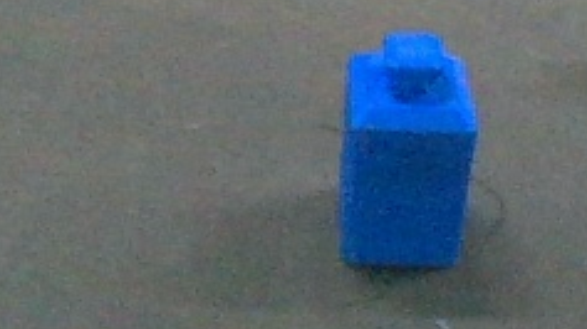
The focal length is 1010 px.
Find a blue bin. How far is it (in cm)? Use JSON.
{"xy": [409, 147], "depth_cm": 36.2}
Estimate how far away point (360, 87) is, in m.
0.377
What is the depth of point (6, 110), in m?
0.483
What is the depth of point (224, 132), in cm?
47.1
